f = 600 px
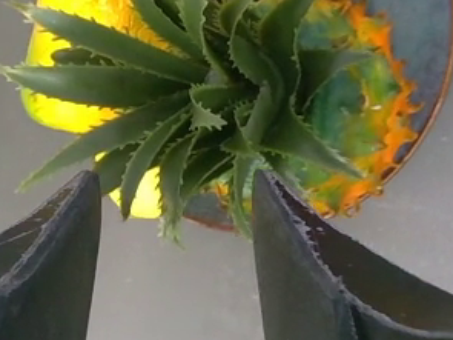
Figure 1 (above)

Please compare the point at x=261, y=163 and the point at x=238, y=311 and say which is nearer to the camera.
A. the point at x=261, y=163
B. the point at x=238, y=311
A. the point at x=261, y=163
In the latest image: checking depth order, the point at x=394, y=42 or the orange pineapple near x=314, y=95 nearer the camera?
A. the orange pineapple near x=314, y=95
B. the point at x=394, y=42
A. the orange pineapple near x=314, y=95
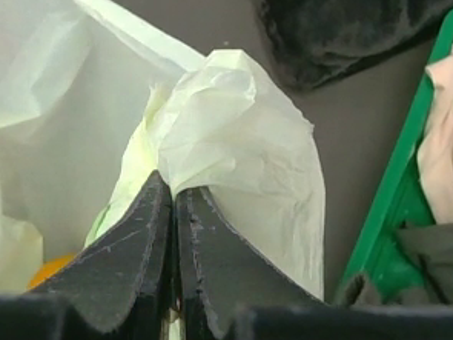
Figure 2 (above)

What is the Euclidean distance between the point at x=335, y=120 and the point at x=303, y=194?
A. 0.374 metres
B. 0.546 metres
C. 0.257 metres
A. 0.374 metres
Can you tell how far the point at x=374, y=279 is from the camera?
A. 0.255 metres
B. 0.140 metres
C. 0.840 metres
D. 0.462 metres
D. 0.462 metres
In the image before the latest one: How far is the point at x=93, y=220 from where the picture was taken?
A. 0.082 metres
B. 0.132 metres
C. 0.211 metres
B. 0.132 metres
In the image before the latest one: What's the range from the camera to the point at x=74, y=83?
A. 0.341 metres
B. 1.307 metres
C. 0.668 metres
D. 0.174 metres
D. 0.174 metres
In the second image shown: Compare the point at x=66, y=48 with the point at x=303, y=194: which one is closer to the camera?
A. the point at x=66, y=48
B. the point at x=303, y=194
B. the point at x=303, y=194
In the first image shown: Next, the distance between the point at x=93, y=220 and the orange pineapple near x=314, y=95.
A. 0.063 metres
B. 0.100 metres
B. 0.100 metres
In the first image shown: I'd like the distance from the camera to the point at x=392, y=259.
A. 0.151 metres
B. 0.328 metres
B. 0.328 metres
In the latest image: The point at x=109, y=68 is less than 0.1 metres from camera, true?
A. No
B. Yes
A. No
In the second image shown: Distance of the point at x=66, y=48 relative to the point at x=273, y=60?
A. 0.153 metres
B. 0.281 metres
B. 0.281 metres
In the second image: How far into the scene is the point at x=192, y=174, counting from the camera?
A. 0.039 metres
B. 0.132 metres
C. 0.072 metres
B. 0.132 metres
